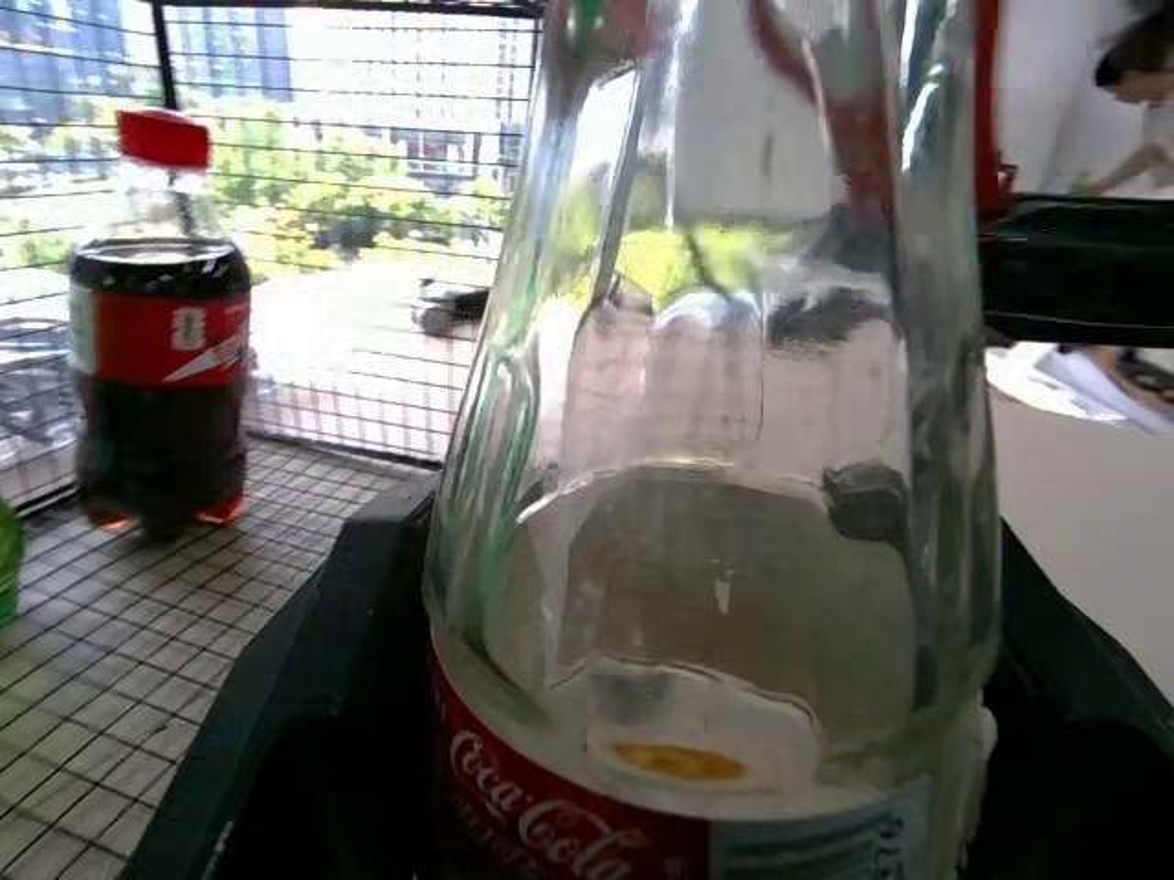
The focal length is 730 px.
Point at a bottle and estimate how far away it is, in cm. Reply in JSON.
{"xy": [156, 275], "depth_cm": 24.4}
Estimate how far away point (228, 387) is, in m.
0.274
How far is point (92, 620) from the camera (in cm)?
23.8
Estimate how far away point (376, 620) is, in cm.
6.3
